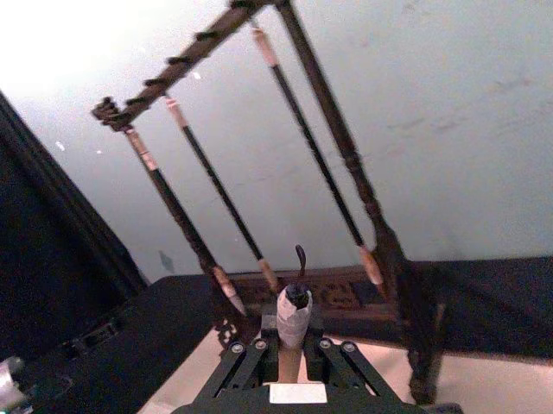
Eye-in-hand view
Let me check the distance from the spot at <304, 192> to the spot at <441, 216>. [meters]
~0.189 meters

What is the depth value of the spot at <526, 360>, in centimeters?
~26.3 centimeters

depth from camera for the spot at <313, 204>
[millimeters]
~513 millimeters

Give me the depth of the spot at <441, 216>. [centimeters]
~40.6 centimeters

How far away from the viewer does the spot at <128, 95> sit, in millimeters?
~627 millimeters

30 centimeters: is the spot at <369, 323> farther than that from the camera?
Yep

